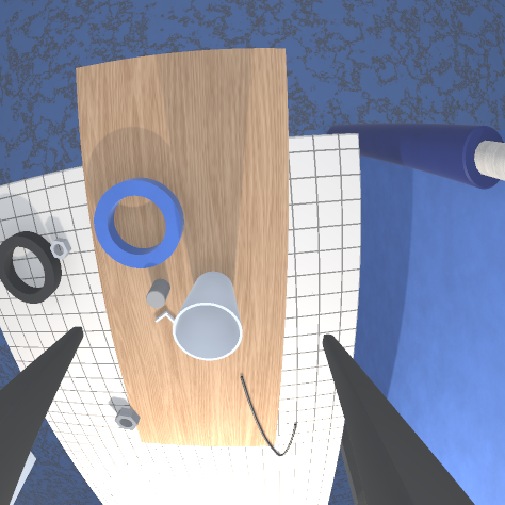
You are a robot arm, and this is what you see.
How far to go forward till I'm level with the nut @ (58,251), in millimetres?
Still 292 millimetres.

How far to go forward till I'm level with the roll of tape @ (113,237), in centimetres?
28 centimetres more.

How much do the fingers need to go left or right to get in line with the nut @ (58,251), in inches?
Maybe 9 inches to the left.

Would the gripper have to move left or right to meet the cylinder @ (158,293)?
Left, no doubt.

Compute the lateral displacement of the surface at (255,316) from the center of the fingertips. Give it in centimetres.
Close to 5 centimetres to the right.

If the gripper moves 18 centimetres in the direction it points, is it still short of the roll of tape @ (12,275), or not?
yes

